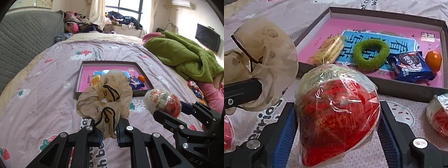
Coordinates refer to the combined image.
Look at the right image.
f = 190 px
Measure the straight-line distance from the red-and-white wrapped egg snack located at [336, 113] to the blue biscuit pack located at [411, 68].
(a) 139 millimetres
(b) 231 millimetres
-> (b)
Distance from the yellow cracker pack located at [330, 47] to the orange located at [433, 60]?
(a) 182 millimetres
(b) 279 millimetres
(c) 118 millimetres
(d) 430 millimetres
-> (a)
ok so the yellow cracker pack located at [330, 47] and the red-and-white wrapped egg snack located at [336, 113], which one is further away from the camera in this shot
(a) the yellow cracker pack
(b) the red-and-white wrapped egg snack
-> (a)
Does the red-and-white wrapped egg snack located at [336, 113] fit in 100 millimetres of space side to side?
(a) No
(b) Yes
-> (b)
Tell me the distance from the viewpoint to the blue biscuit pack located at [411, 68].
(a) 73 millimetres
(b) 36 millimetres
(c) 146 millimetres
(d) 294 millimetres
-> (d)
